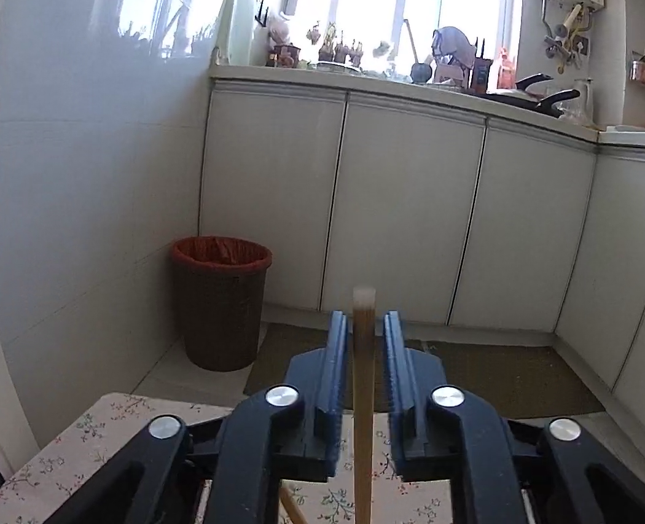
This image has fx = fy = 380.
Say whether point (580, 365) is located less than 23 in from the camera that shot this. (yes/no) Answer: no
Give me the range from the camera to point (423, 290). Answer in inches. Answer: 44.1 in
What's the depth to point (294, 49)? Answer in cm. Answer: 143.8 cm
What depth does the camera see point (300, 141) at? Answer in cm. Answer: 101.6 cm
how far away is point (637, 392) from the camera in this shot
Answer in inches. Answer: 26.0 in
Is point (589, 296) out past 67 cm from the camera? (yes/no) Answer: yes
